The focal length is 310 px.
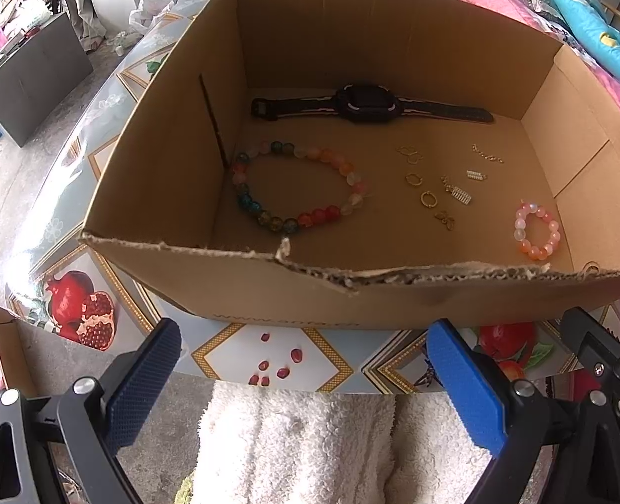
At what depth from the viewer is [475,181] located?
0.220 meters

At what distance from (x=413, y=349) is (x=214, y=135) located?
18.3cm

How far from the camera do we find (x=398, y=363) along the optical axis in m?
0.169

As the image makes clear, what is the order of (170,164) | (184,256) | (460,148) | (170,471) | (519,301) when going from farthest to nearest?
(170,471) → (460,148) → (170,164) → (519,301) → (184,256)

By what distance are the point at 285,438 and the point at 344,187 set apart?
0.172 metres

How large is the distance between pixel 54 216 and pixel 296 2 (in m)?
0.269

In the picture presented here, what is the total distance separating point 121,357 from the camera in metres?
0.075

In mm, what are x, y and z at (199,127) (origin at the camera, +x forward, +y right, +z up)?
(154, -62, 70)

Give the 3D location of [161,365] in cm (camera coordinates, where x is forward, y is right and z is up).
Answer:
(8.8, -4.9, -3.8)

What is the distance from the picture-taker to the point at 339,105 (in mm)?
235

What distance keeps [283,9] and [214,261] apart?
220mm

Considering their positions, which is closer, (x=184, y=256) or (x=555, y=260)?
(x=184, y=256)

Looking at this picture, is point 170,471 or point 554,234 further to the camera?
point 170,471

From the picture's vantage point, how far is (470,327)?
17.5 centimetres

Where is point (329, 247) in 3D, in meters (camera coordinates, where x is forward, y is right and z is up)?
(0.196, 0.013, 0.003)

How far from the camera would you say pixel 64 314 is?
0.166m

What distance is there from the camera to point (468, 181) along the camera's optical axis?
220 millimetres

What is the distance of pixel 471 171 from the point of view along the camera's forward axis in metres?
0.222

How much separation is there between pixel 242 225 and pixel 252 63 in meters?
0.151

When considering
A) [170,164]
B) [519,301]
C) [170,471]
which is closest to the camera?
[519,301]

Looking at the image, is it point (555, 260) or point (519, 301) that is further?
point (555, 260)

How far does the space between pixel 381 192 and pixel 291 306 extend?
129mm

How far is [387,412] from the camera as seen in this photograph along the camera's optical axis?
0.193 metres
